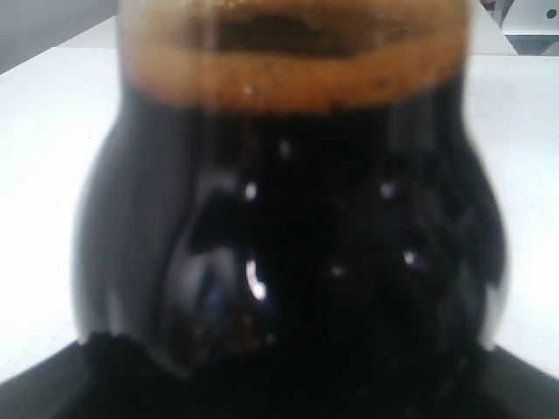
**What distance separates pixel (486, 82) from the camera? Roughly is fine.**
48 centimeters

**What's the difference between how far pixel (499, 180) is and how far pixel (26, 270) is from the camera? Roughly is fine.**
5 centimeters

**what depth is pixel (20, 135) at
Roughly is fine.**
43 centimeters

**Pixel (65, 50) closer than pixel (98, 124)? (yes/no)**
no

